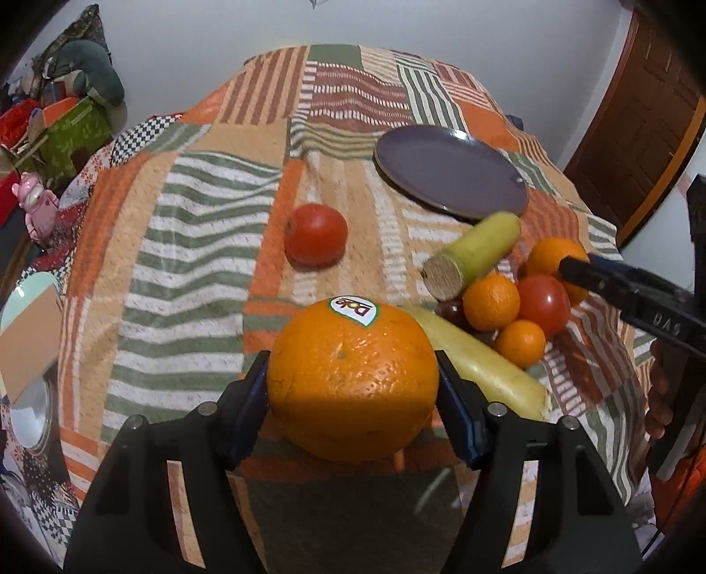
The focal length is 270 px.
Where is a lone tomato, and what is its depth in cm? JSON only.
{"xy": [315, 234], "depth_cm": 17.7}
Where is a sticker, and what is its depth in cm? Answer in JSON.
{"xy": [355, 311], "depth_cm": 9.7}
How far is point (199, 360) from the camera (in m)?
0.140
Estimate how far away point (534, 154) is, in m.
0.426
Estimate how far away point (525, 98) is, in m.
1.147
